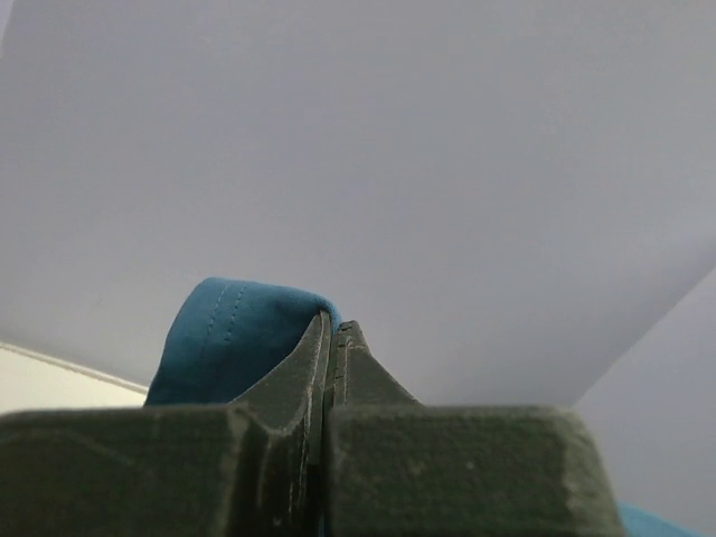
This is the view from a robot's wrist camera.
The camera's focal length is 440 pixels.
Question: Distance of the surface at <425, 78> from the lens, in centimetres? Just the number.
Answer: 60.9

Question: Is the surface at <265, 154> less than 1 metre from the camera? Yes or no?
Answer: Yes

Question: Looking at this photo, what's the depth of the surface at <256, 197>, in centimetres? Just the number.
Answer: 66.0

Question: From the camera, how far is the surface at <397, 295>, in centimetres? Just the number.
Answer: 78.5

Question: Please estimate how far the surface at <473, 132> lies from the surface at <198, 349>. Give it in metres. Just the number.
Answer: 0.614

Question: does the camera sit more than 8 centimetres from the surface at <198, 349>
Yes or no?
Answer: Yes

